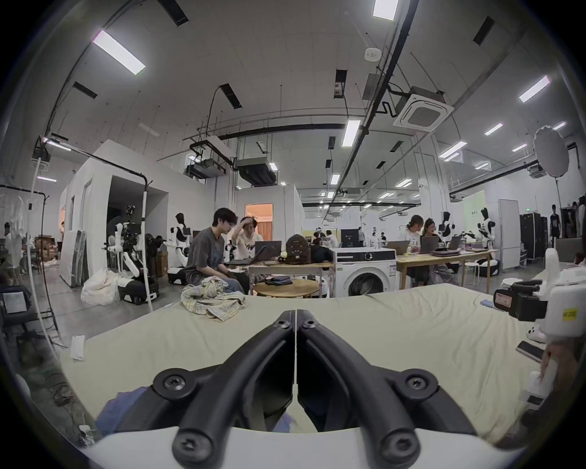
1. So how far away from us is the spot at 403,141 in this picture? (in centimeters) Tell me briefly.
The z-distance from the camera to the spot at 403,141 is 600.9 centimeters.
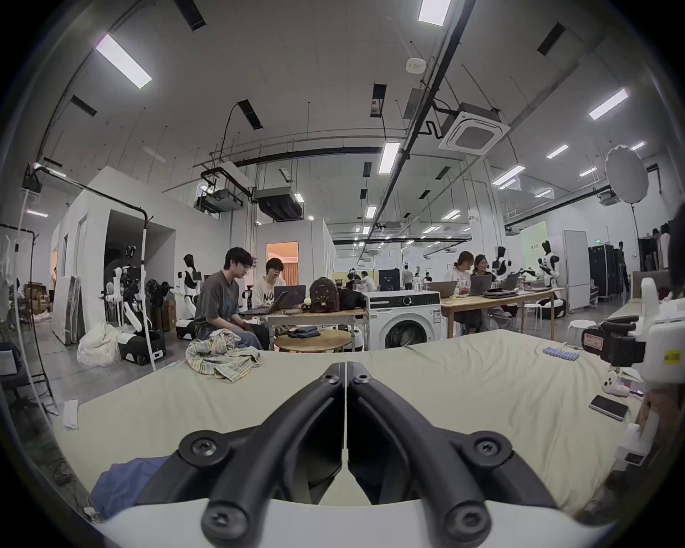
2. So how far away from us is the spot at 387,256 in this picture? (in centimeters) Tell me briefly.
The z-distance from the camera to the spot at 387,256 is 859.9 centimeters.
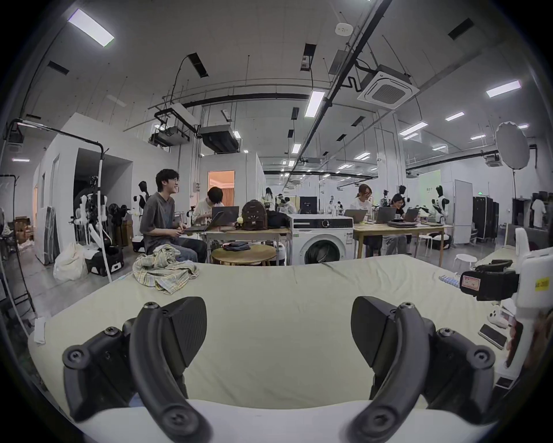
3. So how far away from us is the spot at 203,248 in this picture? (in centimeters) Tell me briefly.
The z-distance from the camera to the spot at 203,248 is 167.6 centimeters.
